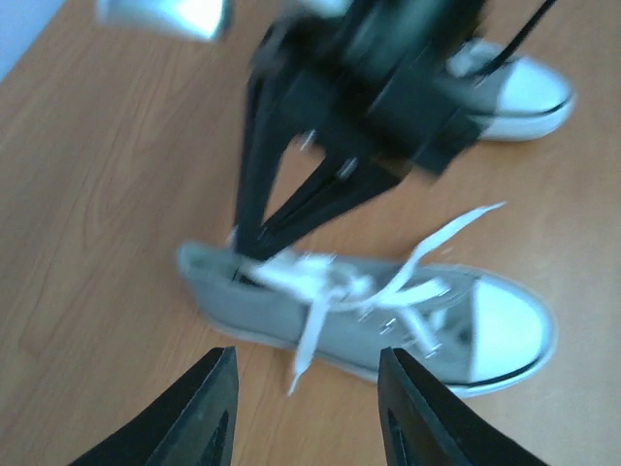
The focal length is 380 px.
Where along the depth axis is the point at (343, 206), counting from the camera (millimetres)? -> 163
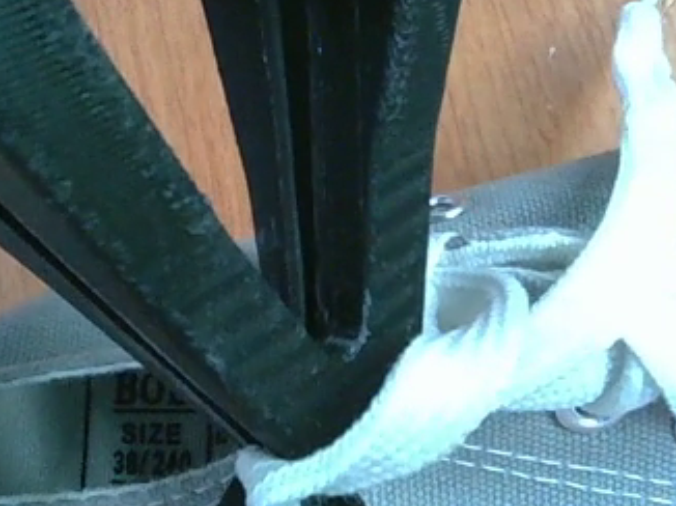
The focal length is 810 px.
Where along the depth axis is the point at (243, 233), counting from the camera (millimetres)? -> 177
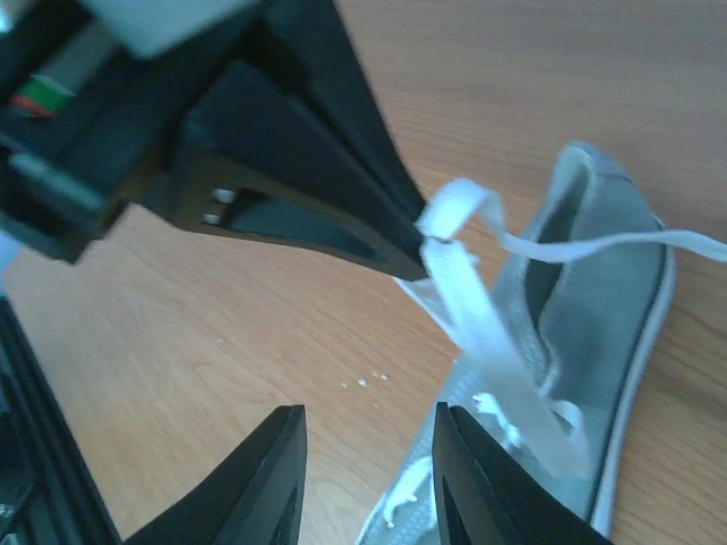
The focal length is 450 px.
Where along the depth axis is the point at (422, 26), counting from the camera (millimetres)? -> 371
